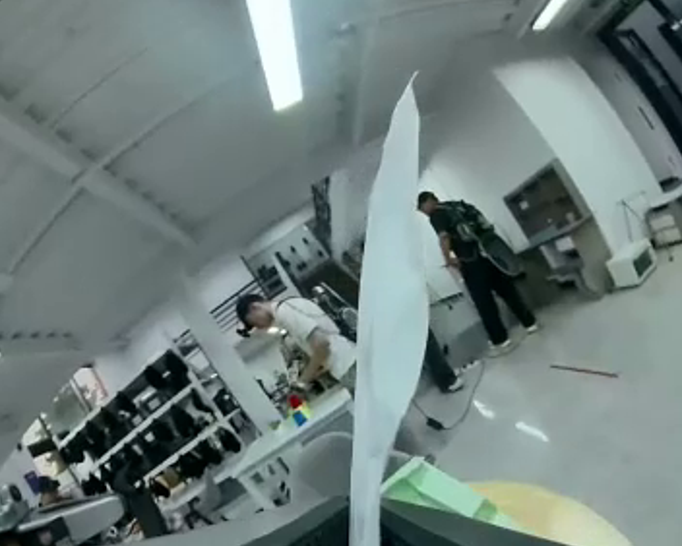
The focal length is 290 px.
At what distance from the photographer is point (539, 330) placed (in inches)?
92.98

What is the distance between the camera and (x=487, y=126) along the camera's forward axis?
9.510ft

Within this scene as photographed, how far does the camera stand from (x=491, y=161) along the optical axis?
10.153ft

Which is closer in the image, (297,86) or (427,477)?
(427,477)

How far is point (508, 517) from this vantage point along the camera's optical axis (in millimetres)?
257

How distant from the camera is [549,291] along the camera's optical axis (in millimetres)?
2883

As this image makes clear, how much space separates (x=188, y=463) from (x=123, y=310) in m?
1.821

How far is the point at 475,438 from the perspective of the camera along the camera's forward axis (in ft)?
5.053

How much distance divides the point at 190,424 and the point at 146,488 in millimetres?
1288

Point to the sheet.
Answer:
[384,337]

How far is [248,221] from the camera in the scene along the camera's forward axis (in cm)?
313.2

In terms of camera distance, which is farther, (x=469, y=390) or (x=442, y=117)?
(x=442, y=117)

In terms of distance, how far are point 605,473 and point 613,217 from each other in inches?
96.67

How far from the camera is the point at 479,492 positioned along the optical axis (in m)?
0.346

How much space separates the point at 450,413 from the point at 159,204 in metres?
3.027

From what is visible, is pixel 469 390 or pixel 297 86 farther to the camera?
pixel 469 390

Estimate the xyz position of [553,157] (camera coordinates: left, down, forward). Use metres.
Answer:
(-1.881, -1.155, 2.344)

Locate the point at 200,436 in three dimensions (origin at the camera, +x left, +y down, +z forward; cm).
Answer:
(128.3, 137.9, 219.9)
